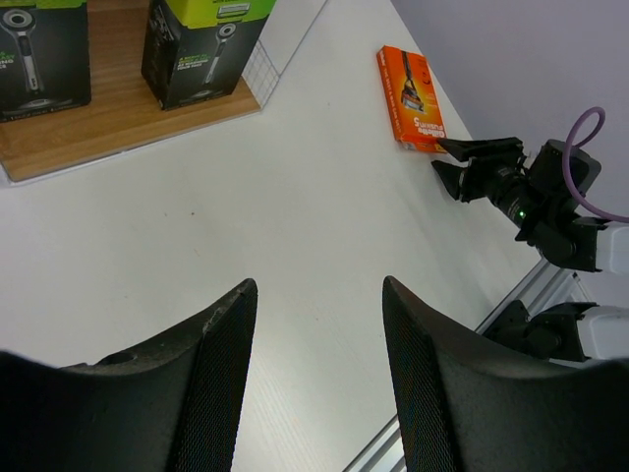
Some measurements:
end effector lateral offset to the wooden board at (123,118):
21.7 cm left
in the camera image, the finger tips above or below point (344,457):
above
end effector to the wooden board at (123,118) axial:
29.2 cm
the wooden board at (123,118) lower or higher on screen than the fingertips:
higher
